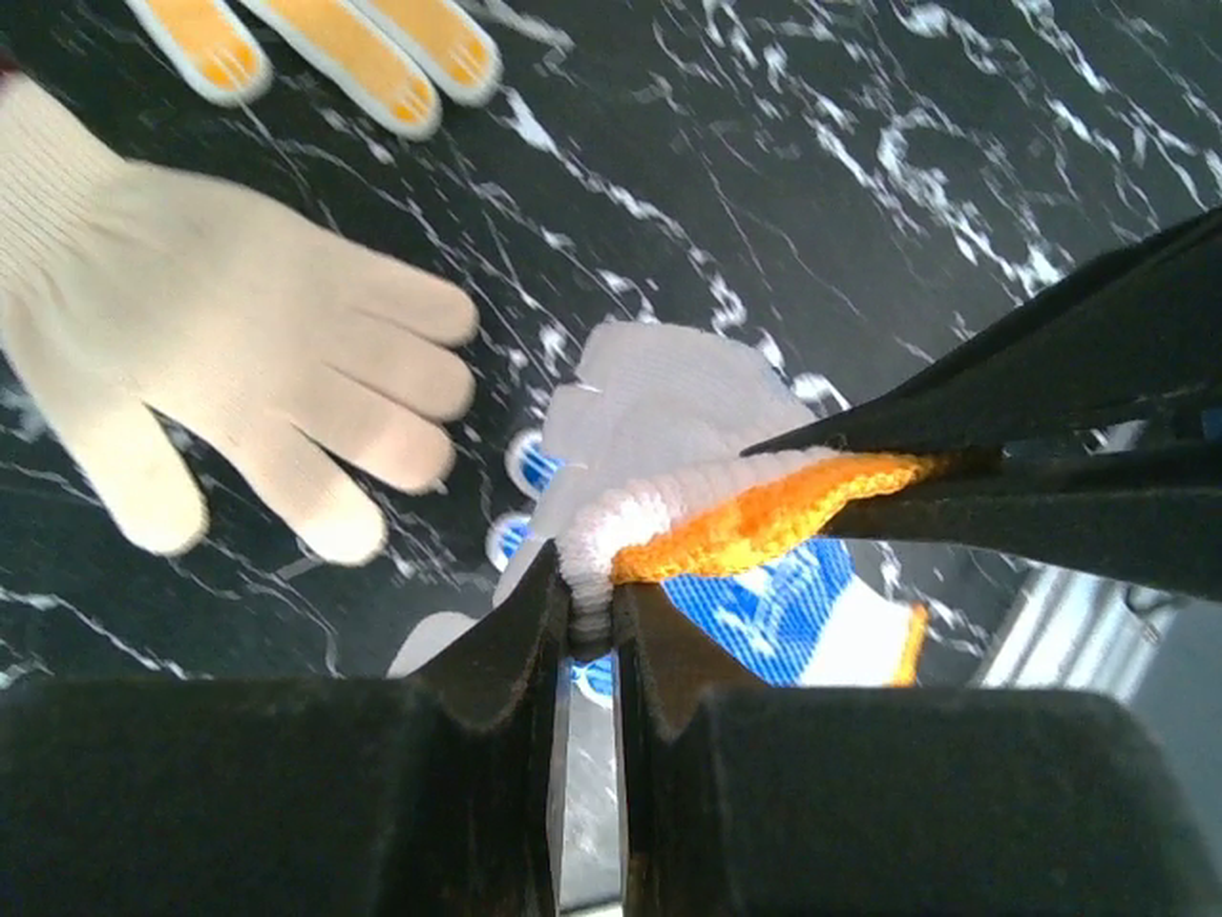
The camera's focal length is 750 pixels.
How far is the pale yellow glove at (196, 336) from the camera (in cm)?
29.6
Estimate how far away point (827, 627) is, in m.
0.367
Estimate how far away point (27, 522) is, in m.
0.280
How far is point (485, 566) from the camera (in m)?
0.328
